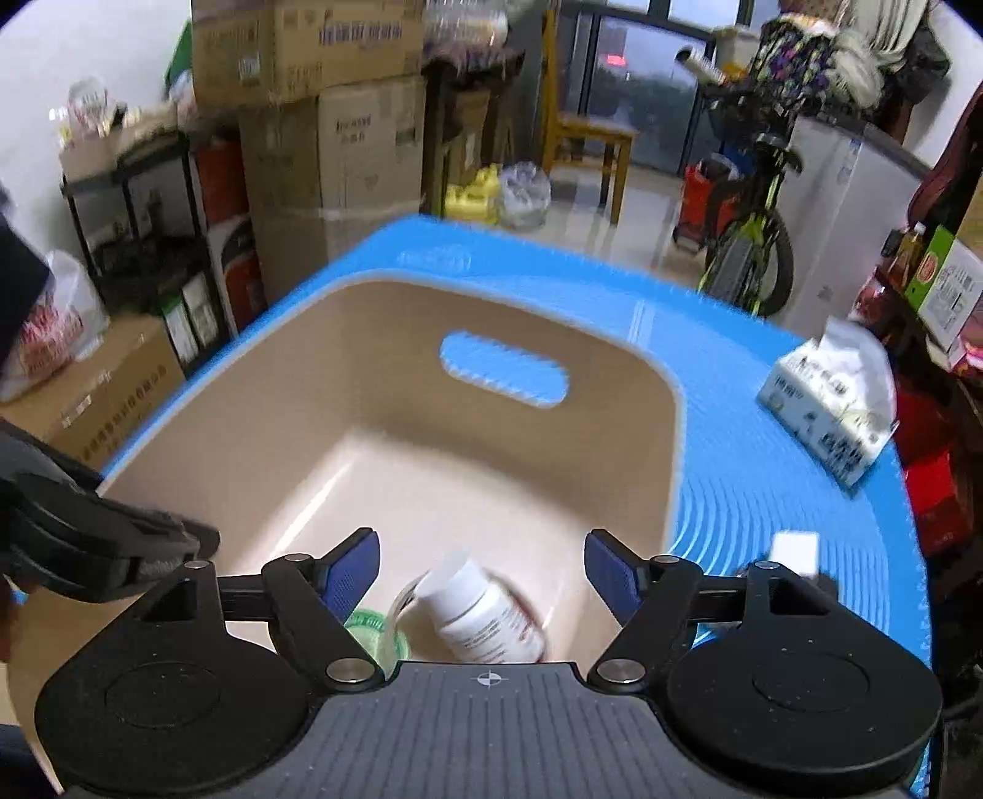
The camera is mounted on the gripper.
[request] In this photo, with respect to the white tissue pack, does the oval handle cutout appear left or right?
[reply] left
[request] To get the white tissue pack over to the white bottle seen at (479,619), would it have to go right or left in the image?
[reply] left
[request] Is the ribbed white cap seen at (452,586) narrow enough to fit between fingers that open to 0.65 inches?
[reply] no
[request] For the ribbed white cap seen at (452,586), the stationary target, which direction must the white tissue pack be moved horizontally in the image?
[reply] left
